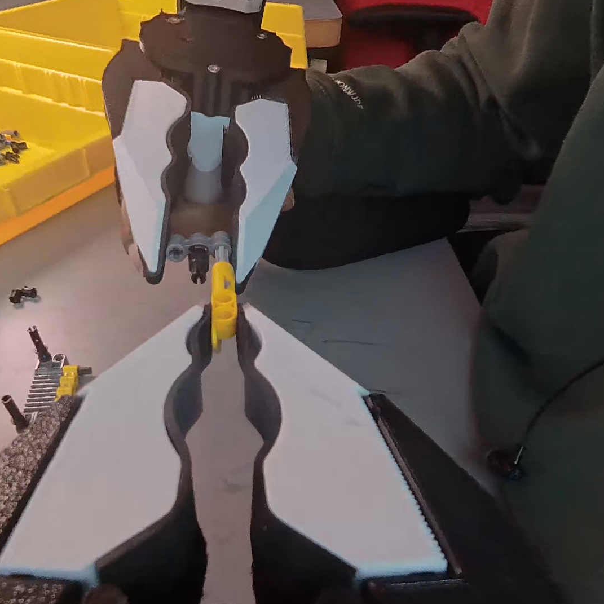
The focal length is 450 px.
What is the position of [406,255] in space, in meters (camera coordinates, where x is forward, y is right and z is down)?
(0.362, 0.073, -0.031)

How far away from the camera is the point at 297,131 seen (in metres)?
0.207

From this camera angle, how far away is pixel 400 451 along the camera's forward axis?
84mm

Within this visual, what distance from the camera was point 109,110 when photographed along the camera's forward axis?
0.185 meters

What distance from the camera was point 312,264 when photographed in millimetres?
338

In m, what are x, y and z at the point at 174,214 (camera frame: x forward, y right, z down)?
(0.242, -0.071, -0.046)

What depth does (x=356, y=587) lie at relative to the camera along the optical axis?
0.060 metres

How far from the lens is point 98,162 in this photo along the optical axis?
1.251 ft

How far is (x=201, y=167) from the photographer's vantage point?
0.240 metres

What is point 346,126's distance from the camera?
0.318 meters

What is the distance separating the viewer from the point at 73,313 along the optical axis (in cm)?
28.5

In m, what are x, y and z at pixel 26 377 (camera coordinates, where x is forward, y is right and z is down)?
(0.241, -0.163, 0.044)

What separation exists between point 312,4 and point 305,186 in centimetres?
55.4
